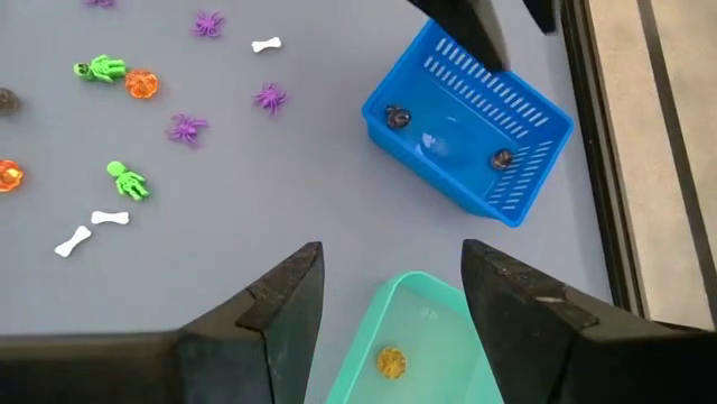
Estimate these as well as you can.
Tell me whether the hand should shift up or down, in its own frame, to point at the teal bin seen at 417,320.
Down
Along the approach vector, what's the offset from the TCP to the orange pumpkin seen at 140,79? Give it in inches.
8.6 in
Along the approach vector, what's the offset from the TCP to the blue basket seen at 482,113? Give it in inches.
10.3 in
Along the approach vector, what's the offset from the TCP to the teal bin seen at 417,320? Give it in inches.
6.3 in
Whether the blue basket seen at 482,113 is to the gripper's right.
Yes
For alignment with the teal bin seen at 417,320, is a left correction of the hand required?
No
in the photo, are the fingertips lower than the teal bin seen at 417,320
No
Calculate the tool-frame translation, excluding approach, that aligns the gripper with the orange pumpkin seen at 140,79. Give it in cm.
19.0 cm left; 4.7 cm up
